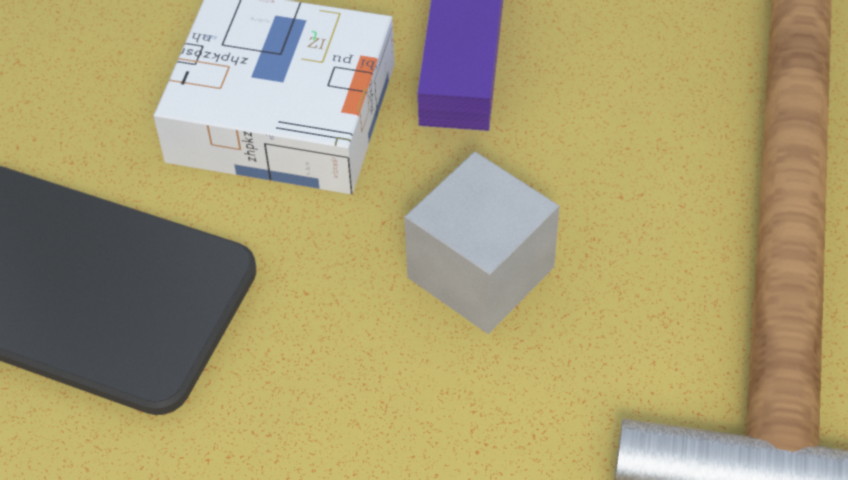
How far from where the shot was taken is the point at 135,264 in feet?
1.93

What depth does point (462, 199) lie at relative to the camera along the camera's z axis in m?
0.56

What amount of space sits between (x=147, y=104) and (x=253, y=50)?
0.06 m

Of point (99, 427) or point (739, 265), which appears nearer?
point (99, 427)

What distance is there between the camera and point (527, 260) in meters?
0.57

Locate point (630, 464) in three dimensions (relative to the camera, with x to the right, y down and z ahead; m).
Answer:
(0.069, 0.075, 0.516)

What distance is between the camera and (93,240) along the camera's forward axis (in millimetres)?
594

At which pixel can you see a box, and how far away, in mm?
(277, 92), 608 mm

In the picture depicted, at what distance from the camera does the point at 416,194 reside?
2.018ft

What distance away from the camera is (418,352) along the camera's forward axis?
0.57 metres

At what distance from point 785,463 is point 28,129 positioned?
13.06 inches

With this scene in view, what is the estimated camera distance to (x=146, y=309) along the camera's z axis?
575 mm

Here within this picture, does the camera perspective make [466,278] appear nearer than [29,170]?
Yes

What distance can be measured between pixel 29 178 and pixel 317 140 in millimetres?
118

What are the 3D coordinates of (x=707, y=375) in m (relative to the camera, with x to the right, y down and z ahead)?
(0.103, 0.049, 0.564)

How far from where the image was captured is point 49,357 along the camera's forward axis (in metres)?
0.56

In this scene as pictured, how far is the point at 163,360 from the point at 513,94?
188mm
